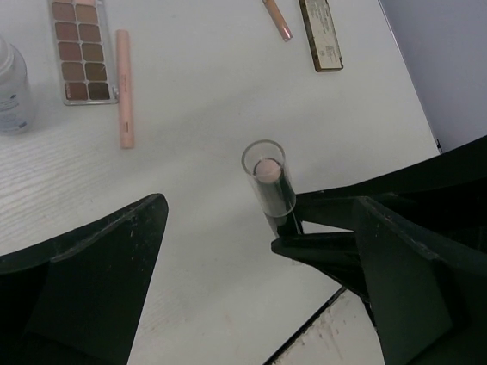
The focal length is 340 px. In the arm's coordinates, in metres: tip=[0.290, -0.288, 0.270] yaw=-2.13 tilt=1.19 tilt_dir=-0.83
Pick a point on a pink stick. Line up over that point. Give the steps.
Pink stick: pixel (126, 88)
Going straight down, the gripper lands at: (259, 201)
Gap right in the picture ~ -0.025 m
Gap up in the picture ~ 0.139 m
Picture right, in the arm's axes = (cos(yaw), sin(yaw)) = (cos(-2.13), sin(-2.13)) = (-0.531, -0.848)
Picture up, in the arm's axes = (-sin(yaw), cos(yaw)) = (0.848, -0.531)
Move = gap right * picture right + gap up * picture up = -0.025 * (-0.531, -0.848) + 0.139 * (0.848, -0.531) = (0.131, -0.053) m
Goal = tip + move = (0.290, -0.288) + (0.131, -0.053) = (0.421, -0.341) m
Length of the move = sqrt(0.131**2 + (-0.053)**2) = 0.141 m
Already lined up (within 0.02 m)? 0.141 >= 0.02, so no
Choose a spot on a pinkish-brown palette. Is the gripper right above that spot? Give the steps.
Pinkish-brown palette: pixel (80, 41)
Going straight down, the gripper lands at: (259, 201)
Gap right in the picture ~ -0.073 m
Gap up in the picture ~ 0.179 m
Picture right, in the arm's axes = (cos(yaw), sin(yaw)) = (cos(-2.13), sin(-2.13)) = (-0.531, -0.848)
Picture up, in the arm's axes = (-sin(yaw), cos(yaw)) = (0.848, -0.531)
Move = gap right * picture right + gap up * picture up = -0.073 * (-0.531, -0.848) + 0.179 * (0.848, -0.531) = (0.191, -0.033) m
Goal = tip + move = (0.290, -0.288) + (0.191, -0.033) = (0.481, -0.321) m
Length of the move = sqrt(0.191**2 + (-0.033)**2) = 0.194 m
Lined up (within 0.02 m)? 0.194 >= 0.02, so no
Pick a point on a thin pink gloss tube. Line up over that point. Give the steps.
Thin pink gloss tube: pixel (274, 9)
Going straight down, the gripper lands at: (259, 201)
Gap right in the picture ~ 0.156 m
Gap up in the picture ~ 0.303 m
Picture right, in the arm's axes = (cos(yaw), sin(yaw)) = (cos(-2.13), sin(-2.13)) = (-0.531, -0.848)
Picture up, in the arm's axes = (-sin(yaw), cos(yaw)) = (0.848, -0.531)
Move = gap right * picture right + gap up * picture up = 0.156 * (-0.531, -0.848) + 0.303 * (0.848, -0.531) = (0.174, -0.293) m
Goal = tip + move = (0.290, -0.288) + (0.174, -0.293) = (0.464, -0.581) m
Length of the move = sqrt(0.174**2 + (-0.293)**2) = 0.341 m
Already lined up (within 0.02 m)? 0.341 >= 0.02, so no
